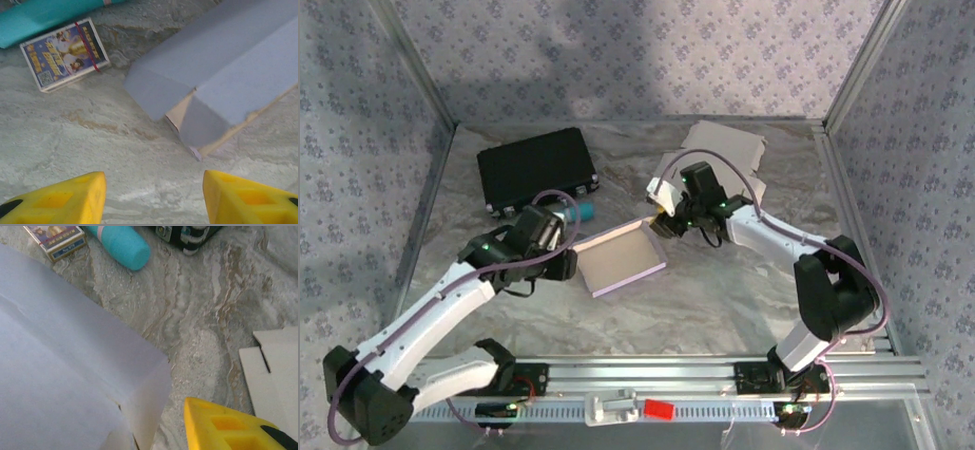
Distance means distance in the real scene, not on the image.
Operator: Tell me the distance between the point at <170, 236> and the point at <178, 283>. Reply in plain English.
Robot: I get 2.6 inches.
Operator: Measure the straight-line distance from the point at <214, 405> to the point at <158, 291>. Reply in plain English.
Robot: That's roughly 7.6 inches.
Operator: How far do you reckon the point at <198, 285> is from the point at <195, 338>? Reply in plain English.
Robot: roughly 3.2 inches
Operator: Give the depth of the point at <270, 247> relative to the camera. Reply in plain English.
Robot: Close to 11.3 inches.
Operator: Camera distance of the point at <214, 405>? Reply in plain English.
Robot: Maybe 3.2 inches.
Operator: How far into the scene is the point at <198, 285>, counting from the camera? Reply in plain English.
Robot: Somewhere near 10.1 inches.
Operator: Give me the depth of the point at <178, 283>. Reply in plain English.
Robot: 10.1 inches, roughly.
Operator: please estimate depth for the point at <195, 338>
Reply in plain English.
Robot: 9.0 inches.
